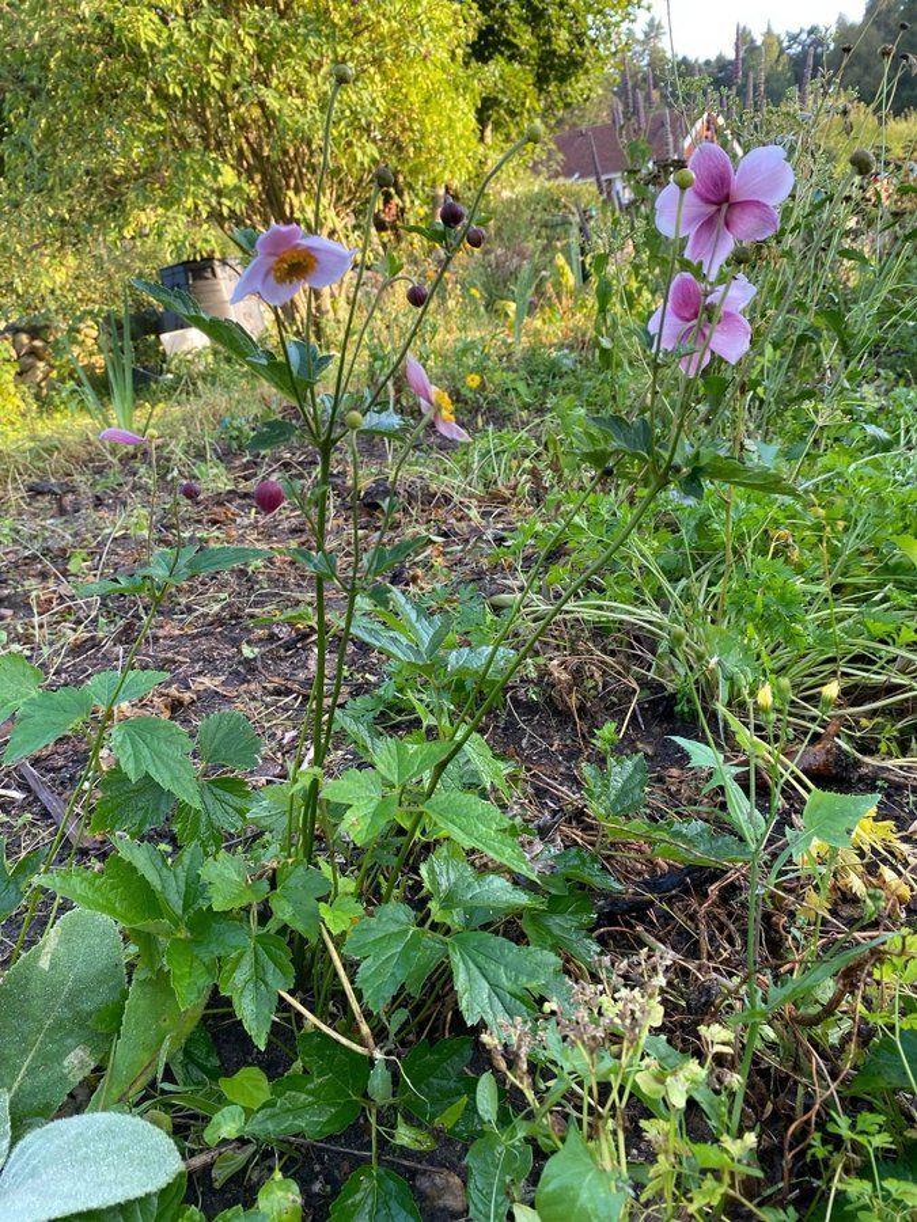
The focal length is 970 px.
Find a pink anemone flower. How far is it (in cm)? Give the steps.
Position in the image: (726, 202)
Opposite edges: (667, 236), (785, 159)
Size in the image = √((785 − 667)² + (236 − 159)²) = 141 px
Actual size ≈ 6.9 cm
Depth = focal length × actual size ÷ size in the image = 970 × 6.9 ÷ 141 = 47.5 cm
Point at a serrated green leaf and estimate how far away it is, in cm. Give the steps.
Position in the image: (314, 1093)
Opposite edges: (260, 1139), (359, 1055)
Size in the image = √((359 − 260)² + (1139 − 1055)²) = 130 px
Actual size ≈ 5.9 cm
Depth = focal length × actual size ÷ size in the image = 970 × 5.9 ÷ 130 = 44.0 cm
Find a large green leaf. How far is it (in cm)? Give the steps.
Position in the image: (146, 1038)
Opposite edges: (102, 1109), (173, 990)
Size in the image = √((173 − 102)² + (1109 − 990)²) = 139 px
Actual size ≈ 6.4 cm
Depth = focal length × actual size ÷ size in the image = 970 × 6.4 ÷ 139 = 44.7 cm
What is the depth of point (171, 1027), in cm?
45.5
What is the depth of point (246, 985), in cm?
43.3
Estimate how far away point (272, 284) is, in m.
0.423
